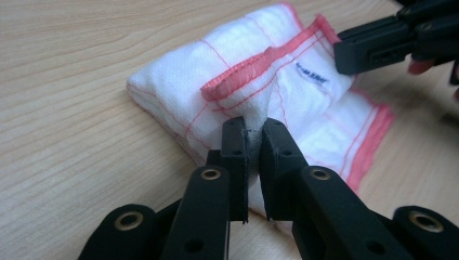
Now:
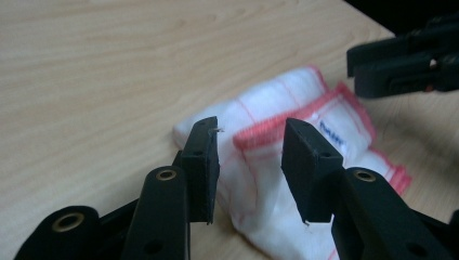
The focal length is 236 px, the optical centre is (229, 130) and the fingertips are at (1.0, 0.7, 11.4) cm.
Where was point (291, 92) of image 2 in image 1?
[265, 31]
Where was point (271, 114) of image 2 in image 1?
[244, 54]
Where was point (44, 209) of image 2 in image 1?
out of view
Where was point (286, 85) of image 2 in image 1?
[258, 23]
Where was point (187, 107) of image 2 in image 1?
[137, 44]
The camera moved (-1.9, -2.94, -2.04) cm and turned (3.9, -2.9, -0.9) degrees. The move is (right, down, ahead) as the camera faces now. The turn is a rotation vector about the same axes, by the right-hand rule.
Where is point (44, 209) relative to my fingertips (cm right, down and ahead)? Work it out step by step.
Same point in image 1: out of view, so can't triangulate
Estimated depth ≈ 12.2 cm
Right of the camera ≈ -9.7 cm
Down from the camera ≈ 4.2 cm
Offset = (right, down, depth) − fingertips = (-9.7, 4.2, 12.2) − (1.0, 0.7, 11.4) = (-10.7, 3.5, 0.8) cm
Is that point where the fingertips would close? no
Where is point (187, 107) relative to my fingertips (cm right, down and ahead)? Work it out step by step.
Same point in image 1: (137, 44)
Lens distortion: small
Without the rotation = (137, 44) rotated by (-3.9, 2.9, 0.9) degrees = (154, 62)
Parallax in y = 62 − 107 = -45 px
Pixels from centre = 62 − 130 = -68 px
Depth = (focal length × move down − pixels from centre × move ahead) ÷ parallax = (236 × (-2.94) − (-68) × (-2.04)) ÷ (-45) = (-693.84 − 138.72) ÷ (-45) = -832.56 ÷ (-45) = 18.5 cm
Right of the camera = (x − centre x) × depth ÷ focal length = (187 − 229) × 18.5 ÷ 236 = -3.3 cm
Down from the camera = (y − centre y) × depth ÷ focal length = (107 − 130) × 18.5 ÷ 236 = -1.8 cm
Offset = (right, down, depth) − fingertips = (-3.3, -1.8, 18.5) − (1.0, 0.7, 11.4) = (-4.3, -2.5, 7.1) cm
Is that point where the fingertips would close? no
